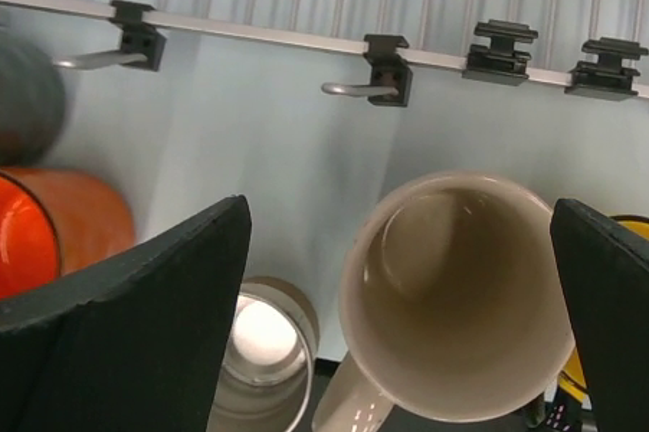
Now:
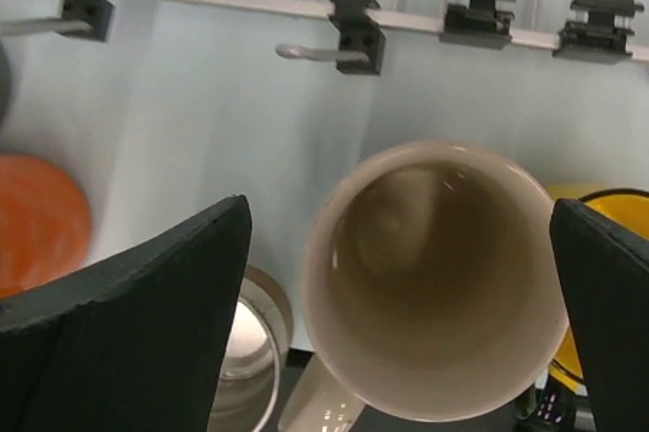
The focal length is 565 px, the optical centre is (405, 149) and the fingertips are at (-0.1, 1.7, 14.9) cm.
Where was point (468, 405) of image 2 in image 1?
[486, 407]
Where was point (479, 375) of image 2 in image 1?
[497, 381]
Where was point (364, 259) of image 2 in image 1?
[389, 275]
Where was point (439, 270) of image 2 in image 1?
[457, 286]
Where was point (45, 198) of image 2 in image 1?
[97, 212]
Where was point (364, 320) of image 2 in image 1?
[391, 329]
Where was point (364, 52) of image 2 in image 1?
[395, 87]
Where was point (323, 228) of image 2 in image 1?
[360, 247]
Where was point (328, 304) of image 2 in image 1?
[361, 314]
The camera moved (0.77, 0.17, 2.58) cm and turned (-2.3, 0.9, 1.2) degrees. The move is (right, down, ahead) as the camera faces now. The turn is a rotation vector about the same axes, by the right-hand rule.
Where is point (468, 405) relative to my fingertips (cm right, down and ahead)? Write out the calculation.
Match in image 1: (486, 407)
Lens distortion: small
With the camera's turn undone = (486, 407) rotated by (2.3, -0.9, -1.2) degrees = (481, 378)
Disparity in y = 378 - 405 = -27 px
Pixels from centre = 378 - 149 = 229 px
Depth = (focal length * move down - pixels from centre * move ahead) / disparity = (565 * 0.17 - 229 * 2.58) / (-27) = (96.05 - 590.82) / (-27) = -494.77 / (-27) = 18.3 cm
Right of the camera = (x - centre x) * depth / focal length = (468 - 405) * 18.3 / 565 = 2.0 cm
Down from the camera = (y - centre y) * depth / focal length = (405 - 149) * 18.3 / 565 = 8.3 cm
Offset = (right, down, depth) - fingertips = (2.0, 8.3, 18.3) - (-0.1, 1.7, 14.9) = (2.1, 6.6, 3.4) cm
Between the fingers? no
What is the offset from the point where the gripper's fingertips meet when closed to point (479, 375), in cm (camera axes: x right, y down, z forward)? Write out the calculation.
Match in image 1: (497, 381)
Lens distortion: small
With the camera's turn undone = (497, 381) rotated by (2.3, -0.9, -1.2) degrees = (491, 353)
Disparity in y = 353 - 375 = -22 px
Pixels from centre = 353 - 149 = 204 px
Depth = (focal length * move down - pixels from centre * move ahead) / disparity = (565 * 0.17 - 204 * 2.58) / (-22) = (96.05 - 526.32) / (-22) = -430.27 / (-22) = 19.6 cm
Right of the camera = (x - centre x) * depth / focal length = (479 - 405) * 19.6 / 565 = 2.6 cm
Down from the camera = (y - centre y) * depth / focal length = (375 - 149) * 19.6 / 565 = 7.8 cm
Offset = (right, down, depth) - fingertips = (2.6, 7.8, 19.6) - (-0.1, 1.7, 14.9) = (2.7, 6.1, 4.7) cm
Between the fingers? no
